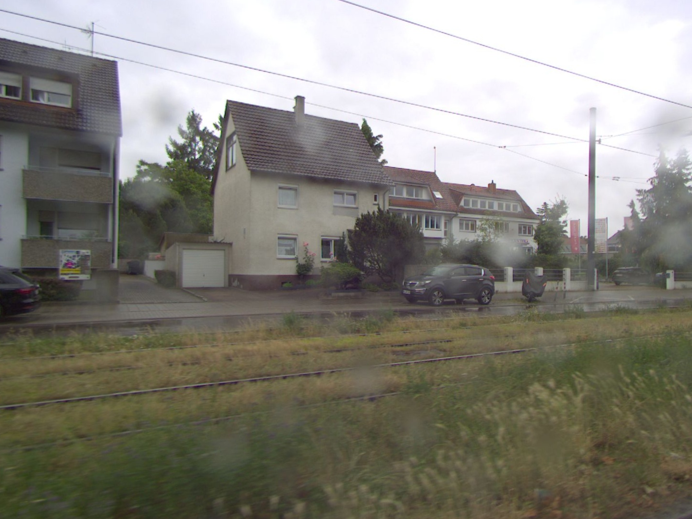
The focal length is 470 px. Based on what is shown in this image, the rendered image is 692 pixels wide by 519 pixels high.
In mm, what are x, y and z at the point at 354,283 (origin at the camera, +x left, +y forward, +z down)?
(-442, 22145, 1079)

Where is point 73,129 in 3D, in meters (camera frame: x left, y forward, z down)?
(11.83, 21.21, -5.45)

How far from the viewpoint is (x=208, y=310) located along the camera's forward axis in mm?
15617

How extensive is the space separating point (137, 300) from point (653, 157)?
38.0 metres

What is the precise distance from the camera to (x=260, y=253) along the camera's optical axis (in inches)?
991

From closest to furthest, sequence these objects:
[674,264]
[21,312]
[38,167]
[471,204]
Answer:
[21,312] → [38,167] → [674,264] → [471,204]

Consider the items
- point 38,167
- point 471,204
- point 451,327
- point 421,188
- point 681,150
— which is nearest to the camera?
point 451,327

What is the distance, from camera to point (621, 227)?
1449 inches

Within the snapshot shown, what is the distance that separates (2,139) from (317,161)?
570 inches

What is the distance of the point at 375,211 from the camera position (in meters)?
23.5

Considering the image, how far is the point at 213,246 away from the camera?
27934 millimetres

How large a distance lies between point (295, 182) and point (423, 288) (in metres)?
10.8

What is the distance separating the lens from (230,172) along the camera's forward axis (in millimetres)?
28078

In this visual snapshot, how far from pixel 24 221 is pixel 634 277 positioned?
136ft

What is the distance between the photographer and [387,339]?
9674 mm

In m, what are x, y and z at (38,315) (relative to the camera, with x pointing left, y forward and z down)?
(8.39, 13.42, 1.46)

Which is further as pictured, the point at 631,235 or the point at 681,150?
the point at 681,150

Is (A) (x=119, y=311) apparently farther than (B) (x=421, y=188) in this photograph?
No

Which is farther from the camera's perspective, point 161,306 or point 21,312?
point 161,306

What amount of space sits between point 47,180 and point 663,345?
2232 centimetres

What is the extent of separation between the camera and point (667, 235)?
3412 cm

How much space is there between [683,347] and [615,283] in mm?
34378

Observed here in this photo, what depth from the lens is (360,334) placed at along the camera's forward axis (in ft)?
33.3
